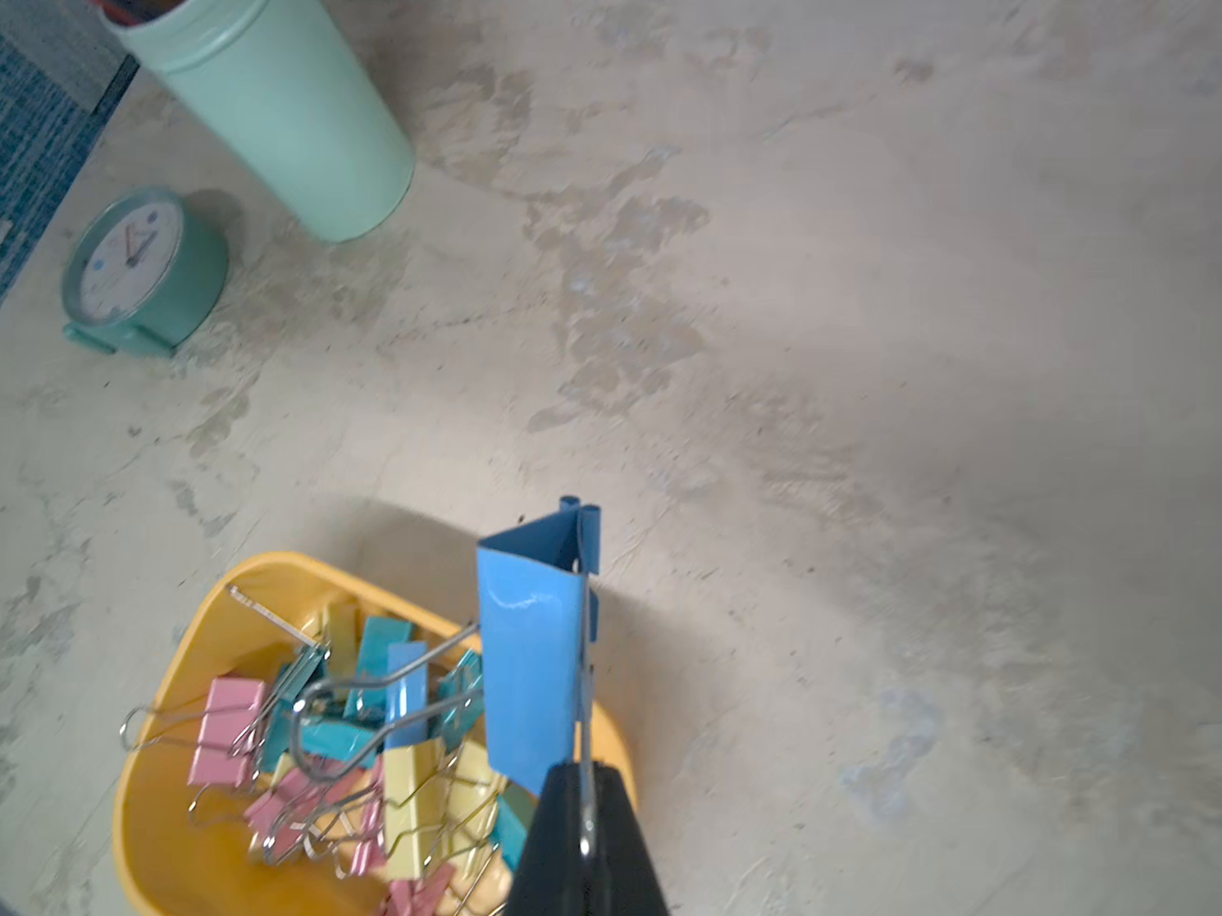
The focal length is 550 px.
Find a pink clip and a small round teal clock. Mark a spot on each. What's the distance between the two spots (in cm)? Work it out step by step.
Pink clip: at (234, 702), depth ≈ 29.5 cm
Small round teal clock: at (146, 268), depth ≈ 42.8 cm
Offset across the image ≈ 30.5 cm
Depth offset = 42.8 − 29.5 = 13.3 cm
Total distance = √(offset across the image² + depth offset²) = √(30.5² + 13.3²) = 33.3 cm
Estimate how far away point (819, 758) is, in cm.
25.8
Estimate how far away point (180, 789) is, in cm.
28.5
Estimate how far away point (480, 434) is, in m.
0.354
